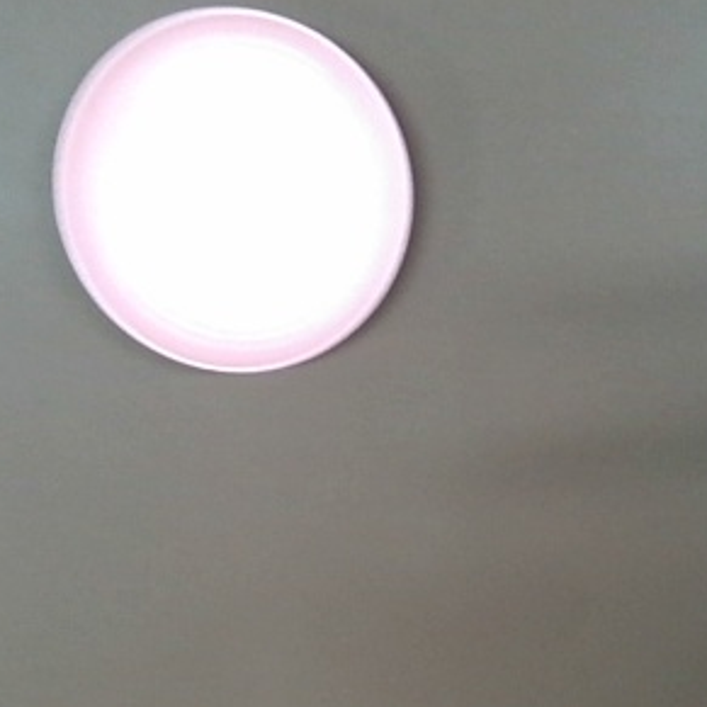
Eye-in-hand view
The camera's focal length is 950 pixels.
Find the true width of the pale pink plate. Maybe 19.9 cm.
